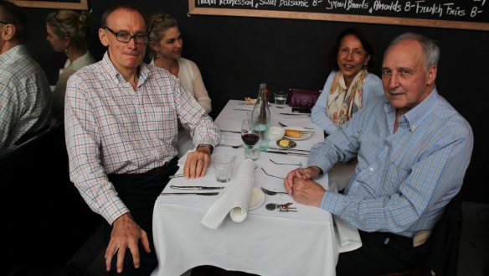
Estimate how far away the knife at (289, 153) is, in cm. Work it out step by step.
Opposite edges: (264, 151), (308, 154)
Real size across the view ≈ 22.5 cm
Size in the image = √((308 − 264)² + (154 − 151)²) = 44 px
Focal length ≈ 330 px
Distance from the camera = focal length × real size / size in the image = 330 × 22.5 / 44 = 168.8 cm
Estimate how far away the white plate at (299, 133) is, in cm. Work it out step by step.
Opposite edges: (284, 132), (313, 134)
Real size across the view ≈ 17.3 cm
Size in the image = √((313 − 284)² + (134 − 132)²) = 29 px
Distance from the camera = focal length × real size / size in the image = 330 × 17.3 / 29 = 196.9 cm
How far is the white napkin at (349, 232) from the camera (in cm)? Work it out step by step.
Opposite edges: (335, 216), (341, 253)
Real size across the view ≈ 14.8 cm
Size in the image = √((341 − 335)² + (253 − 216)²) = 37 px
Distance from the camera = focal length × real size / size in the image = 330 × 14.8 / 37 = 132.0 cm
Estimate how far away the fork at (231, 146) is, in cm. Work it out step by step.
Opposite edges: (216, 145), (243, 146)
Real size across the view ≈ 14.0 cm
Size in the image = √((243 − 216)² + (146 − 145)²) = 27 px
Distance from the camera = focal length × real size / size in the image = 330 × 14.0 / 27 = 171.1 cm
